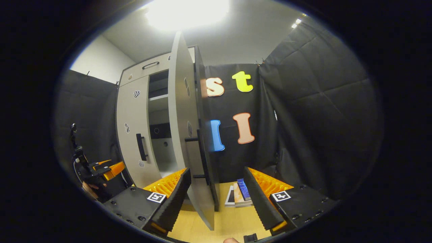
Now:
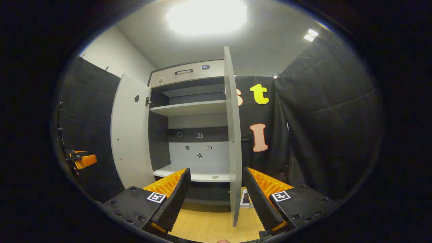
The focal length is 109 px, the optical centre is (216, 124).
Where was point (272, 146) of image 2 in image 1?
[260, 137]
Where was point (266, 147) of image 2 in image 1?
[252, 138]
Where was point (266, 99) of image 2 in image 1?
[250, 86]
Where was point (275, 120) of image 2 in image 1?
[262, 108]
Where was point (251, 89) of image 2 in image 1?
[233, 77]
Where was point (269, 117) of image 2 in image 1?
[255, 106]
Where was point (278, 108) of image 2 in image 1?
[264, 95]
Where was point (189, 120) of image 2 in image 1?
[165, 115]
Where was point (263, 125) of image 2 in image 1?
[248, 115]
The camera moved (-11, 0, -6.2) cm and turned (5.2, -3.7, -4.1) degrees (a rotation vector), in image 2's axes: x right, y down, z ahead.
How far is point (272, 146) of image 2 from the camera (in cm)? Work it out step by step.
Same point in image 1: (260, 137)
Lens distortion: too large to triangulate
Depth by eye ≈ 97.9 cm
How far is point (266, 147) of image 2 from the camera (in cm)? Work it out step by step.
Same point in image 1: (252, 138)
Lens distortion: too large to triangulate
Depth by eye ≈ 98.5 cm
